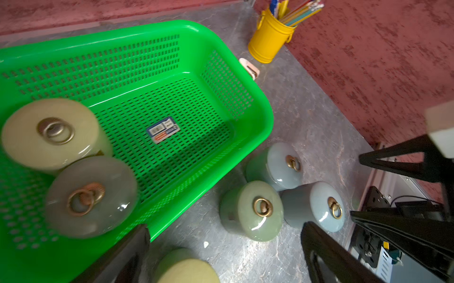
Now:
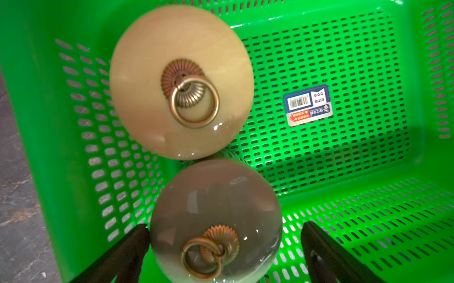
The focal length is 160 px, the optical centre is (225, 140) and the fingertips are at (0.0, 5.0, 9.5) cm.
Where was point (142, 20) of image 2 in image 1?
[20, 110]
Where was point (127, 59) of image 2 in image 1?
[11, 126]
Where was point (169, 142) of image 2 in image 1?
[48, 157]
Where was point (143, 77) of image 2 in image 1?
[25, 130]
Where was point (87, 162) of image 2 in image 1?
out of view
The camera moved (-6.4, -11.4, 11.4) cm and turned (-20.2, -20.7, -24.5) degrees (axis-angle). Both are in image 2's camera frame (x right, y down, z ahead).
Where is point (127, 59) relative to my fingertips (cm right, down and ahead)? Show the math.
Same point in image 1: (11, 126)
Lens distortion: small
Corrected for the turn = (11, 126) rotated by (20.2, 20.7, 24.5) degrees = (131, 14)
Shift in y = 14 - 59 = -45 px
Pixels from centre = 14 - 140 = -126 px
Depth = (focal length * move down - pixels from centre * move ahead) / shift = (160 * (-11.4) - (-126) * 11.4) / (-45) = (-1824 - (-1436.4)) / (-45) = -387.6 / (-45) = 8.6 cm
Right of the camera: about -5.3 cm
Down from the camera: about -4.1 cm
Offset = (right, down, depth) - fingertips = (-5.3, -4.1, 8.6) - (0.0, 5.0, 9.5) = (-5.3, -9.1, -0.9) cm
Is that point where the fingertips would close? no
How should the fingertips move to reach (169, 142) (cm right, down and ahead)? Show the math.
Same point in image 1: (48, 157)
Lens distortion: small
Corrected for the turn = (48, 157) rotated by (20.2, 20.7, 24.5) degrees = (150, 52)
Shift in y = 52 - 142 = -90 px
Pixels from centre = 52 - 140 = -88 px
Depth = (focal length * move down - pixels from centre * move ahead) / shift = (160 * (-11.4) - (-88) * 11.4) / (-90) = (-1824 - (-1003.2)) / (-90) = -820.8 / (-90) = 9.1 cm
Right of the camera = (x - centre x) * depth / focal length = (169 - 225) * 9.1 / 160 = -3.2 cm
Down from the camera = (y - centre y) * depth / focal length = (142 - 140) * 9.1 / 160 = 0.1 cm
Offset = (right, down, depth) - fingertips = (-3.2, 0.1, 9.1) - (0.0, 5.0, 9.5) = (-3.2, -4.9, -0.4) cm
Is that point where the fingertips would close? no
